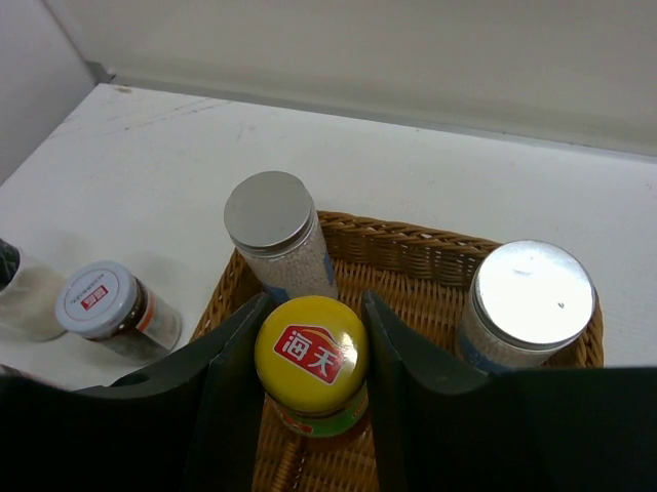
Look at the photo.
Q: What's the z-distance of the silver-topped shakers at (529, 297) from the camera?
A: It's about 204 mm away.
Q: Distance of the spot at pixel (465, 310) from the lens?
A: 248 mm from the camera.
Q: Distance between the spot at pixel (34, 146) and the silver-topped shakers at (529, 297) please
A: approx 745 mm
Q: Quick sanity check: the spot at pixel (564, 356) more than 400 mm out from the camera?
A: no
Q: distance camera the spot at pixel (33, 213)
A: Its depth is about 502 mm.
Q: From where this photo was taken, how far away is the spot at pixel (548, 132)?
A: The depth is 485 mm.
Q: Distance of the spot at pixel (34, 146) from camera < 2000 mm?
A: yes
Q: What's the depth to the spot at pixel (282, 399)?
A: 107 mm.
